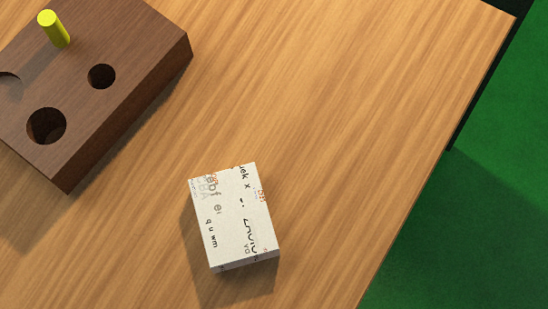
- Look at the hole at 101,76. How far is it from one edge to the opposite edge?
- 2.9 centimetres.
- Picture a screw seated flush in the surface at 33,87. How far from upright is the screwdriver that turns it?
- 0 deg.
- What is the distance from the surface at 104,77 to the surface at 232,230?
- 22.3 centimetres.
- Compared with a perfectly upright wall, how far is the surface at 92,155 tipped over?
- 0 deg.
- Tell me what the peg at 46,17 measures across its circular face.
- 1.9 centimetres.
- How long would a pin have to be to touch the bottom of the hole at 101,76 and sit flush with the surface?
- 4.5 centimetres.
